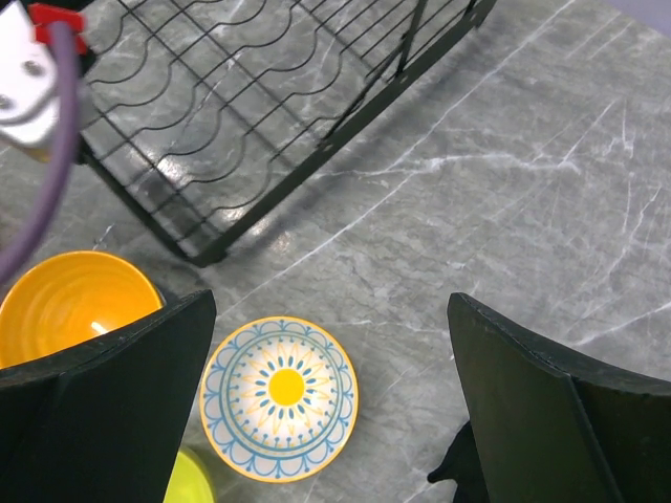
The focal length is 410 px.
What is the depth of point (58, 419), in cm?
6.8
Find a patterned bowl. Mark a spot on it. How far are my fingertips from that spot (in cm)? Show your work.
Where the fingertips would meet: pixel (328, 300), depth ≈ 14.9 cm
Patterned bowl: pixel (278, 388), depth ≈ 36.2 cm
Forward = object depth - fingertip depth = 36.2 - 14.9 = 21.3 cm
Right of the fingertips ≈ -5.2 cm
Down from the fingertips ≈ 10.4 cm
Straight-line distance = √(forward² + right² + down²) = √(21.3² + (-5.2)² + 10.4²) = 24.3 cm
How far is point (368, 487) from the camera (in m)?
0.358
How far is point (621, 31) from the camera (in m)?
0.449
